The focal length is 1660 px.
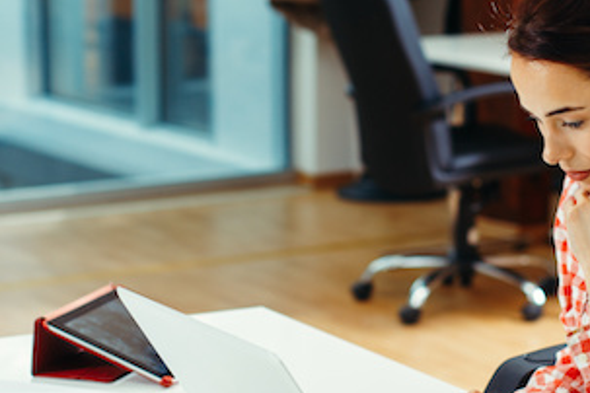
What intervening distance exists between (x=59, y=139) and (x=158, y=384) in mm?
4478

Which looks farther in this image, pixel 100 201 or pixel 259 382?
pixel 100 201

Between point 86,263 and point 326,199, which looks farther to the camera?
point 326,199

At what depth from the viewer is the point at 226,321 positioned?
2315 millimetres

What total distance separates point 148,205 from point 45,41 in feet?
2.41

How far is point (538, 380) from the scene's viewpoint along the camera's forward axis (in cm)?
192

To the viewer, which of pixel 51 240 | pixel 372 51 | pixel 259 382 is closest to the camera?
pixel 259 382

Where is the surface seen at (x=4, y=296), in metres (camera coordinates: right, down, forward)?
(-0.87, 0.30, 5.07)

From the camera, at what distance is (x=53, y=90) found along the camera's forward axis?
6.35 metres

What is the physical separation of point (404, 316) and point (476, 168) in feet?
1.62

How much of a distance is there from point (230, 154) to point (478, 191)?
1.87 meters

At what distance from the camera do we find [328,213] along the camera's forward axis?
6.30 metres

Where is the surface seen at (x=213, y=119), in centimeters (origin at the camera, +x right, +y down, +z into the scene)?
(-33, -31, 674)

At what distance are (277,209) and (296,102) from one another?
0.62 m

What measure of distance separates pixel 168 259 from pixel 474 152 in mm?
1198

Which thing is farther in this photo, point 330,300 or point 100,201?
point 100,201

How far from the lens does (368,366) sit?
82.3 inches

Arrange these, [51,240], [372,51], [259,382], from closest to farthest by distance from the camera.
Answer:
[259,382] → [372,51] → [51,240]

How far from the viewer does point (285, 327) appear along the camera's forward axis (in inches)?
89.9

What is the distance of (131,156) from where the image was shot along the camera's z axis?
6577mm

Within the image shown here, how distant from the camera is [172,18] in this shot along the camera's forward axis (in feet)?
21.7

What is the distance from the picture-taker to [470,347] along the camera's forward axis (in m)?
4.49

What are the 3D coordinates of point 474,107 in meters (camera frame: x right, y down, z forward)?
(0.68, -0.34, 6.32)
